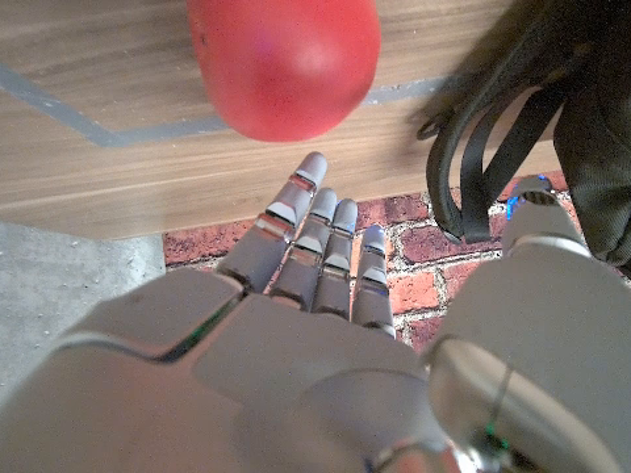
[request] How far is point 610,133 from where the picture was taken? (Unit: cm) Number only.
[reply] 13.1
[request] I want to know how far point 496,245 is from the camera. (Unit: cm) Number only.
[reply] 42.7
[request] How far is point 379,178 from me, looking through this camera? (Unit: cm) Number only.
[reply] 38.1
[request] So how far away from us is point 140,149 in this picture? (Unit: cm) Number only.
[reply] 27.3
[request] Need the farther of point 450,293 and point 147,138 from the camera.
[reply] point 450,293
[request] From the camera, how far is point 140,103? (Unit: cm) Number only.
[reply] 21.9
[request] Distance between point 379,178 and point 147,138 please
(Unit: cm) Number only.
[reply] 24.9
